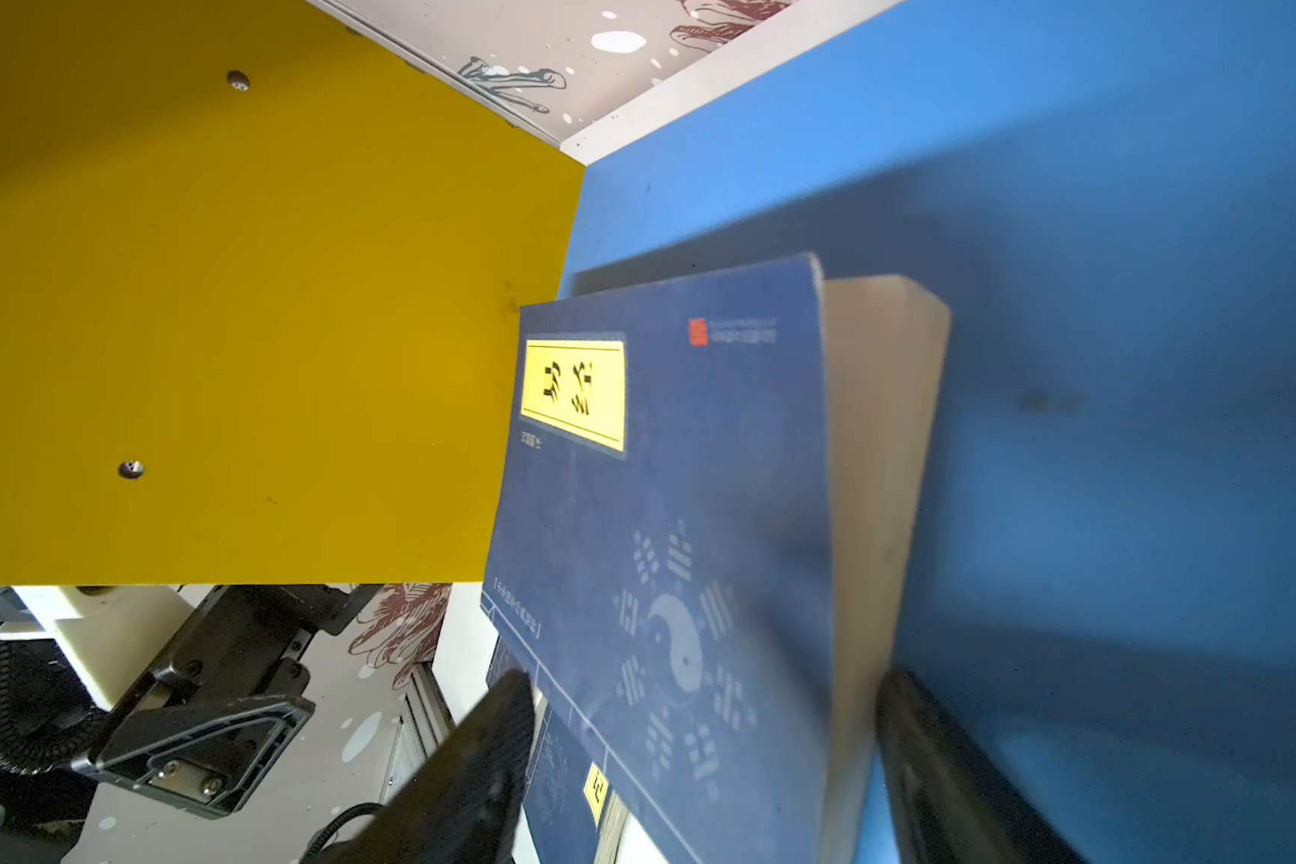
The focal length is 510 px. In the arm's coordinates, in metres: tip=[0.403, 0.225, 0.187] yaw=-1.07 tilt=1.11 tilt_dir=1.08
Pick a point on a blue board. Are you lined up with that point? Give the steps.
Blue board: pixel (1161, 272)
Spot straight below the gripper: (726, 690)
Offset right in the picture ≈ 0.078 m
Offset up in the picture ≈ 0.059 m
Picture right, in the arm's axes = (cos(yaw), sin(yaw)) = (cos(-1.07), sin(-1.07)) = (0.480, -0.877)
Picture up, in the arm's axes = (-sin(yaw), cos(yaw)) = (0.877, 0.480)
Move = offset right × picture right + offset up × picture up = 0.078 × (0.480, -0.877) + 0.059 × (0.877, 0.480) = (0.089, -0.040) m
Target = tip + move = (0.403, 0.225) + (0.089, -0.040) = (0.492, 0.185) m
Length of the move = √(0.089² + (-0.040)²) = 0.098 m
Lined up (within 0.02 m)? 0.098 ≥ 0.02, so no
